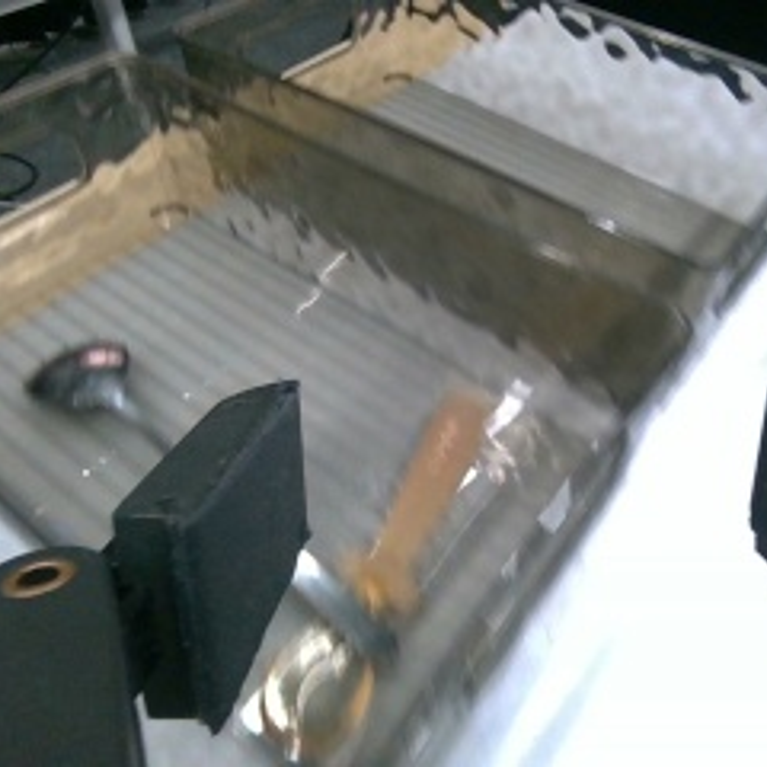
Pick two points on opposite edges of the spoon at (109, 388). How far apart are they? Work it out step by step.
Physical span ≈ 2.7 cm
Endpoints: (100, 411), (126, 349)
Span in the image = √((126 - 100)² + (411 - 349)²) = 67 px
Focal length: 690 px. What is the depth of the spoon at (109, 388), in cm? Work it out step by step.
Distance = focal length · physical span / span in the image = 690 · 2.7 / 67 = 27.8 cm
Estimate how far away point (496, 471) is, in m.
0.253
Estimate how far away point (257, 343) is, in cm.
28.4
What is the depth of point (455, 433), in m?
0.263
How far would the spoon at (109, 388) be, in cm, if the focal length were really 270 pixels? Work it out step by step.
Distance = focal length · physical span / span in the image = 270 · 2.7 / 67 = 10.9 cm
